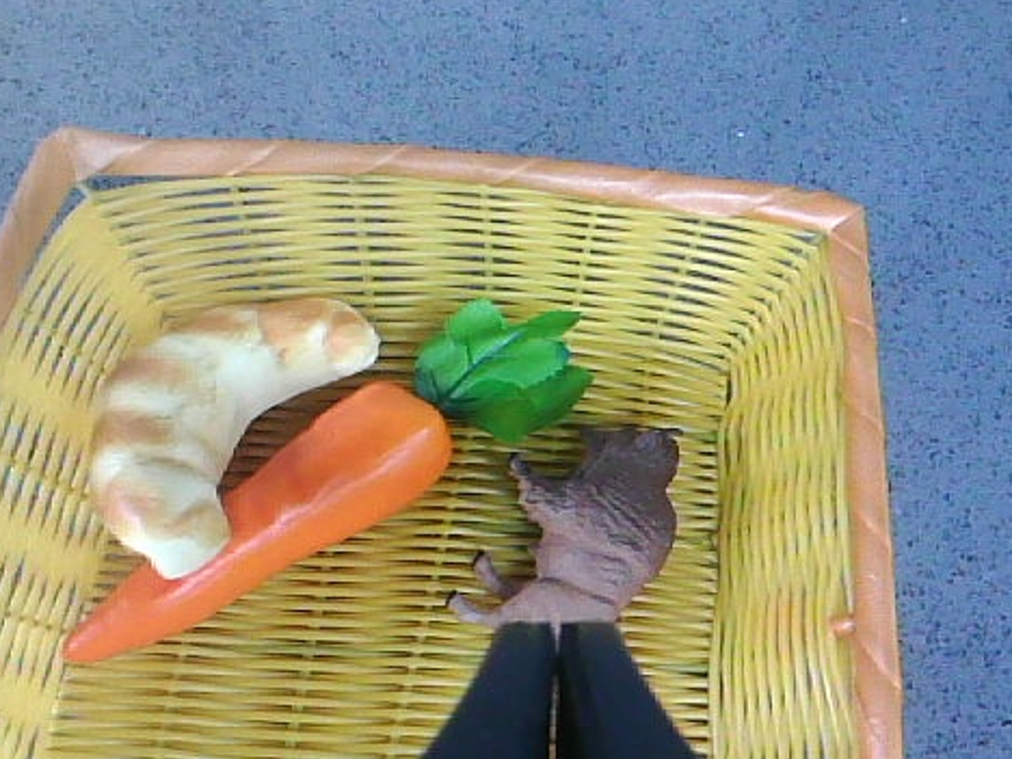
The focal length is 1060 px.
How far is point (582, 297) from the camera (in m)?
0.398
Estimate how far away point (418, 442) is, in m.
0.353
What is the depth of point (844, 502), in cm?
33.3
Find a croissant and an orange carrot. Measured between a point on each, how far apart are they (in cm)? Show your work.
Croissant: at (176, 411), depth ≈ 33.9 cm
Orange carrot: at (377, 450), depth ≈ 35.1 cm
Difference across the image ≈ 6.3 cm
Depth difference = 35.1 - 33.9 = 1.2 cm
Straight-line distance = sqrt(difference across the image^2 + depth difference^2) = sqrt(6.3^2 + 1.2^2) = 6.4 cm
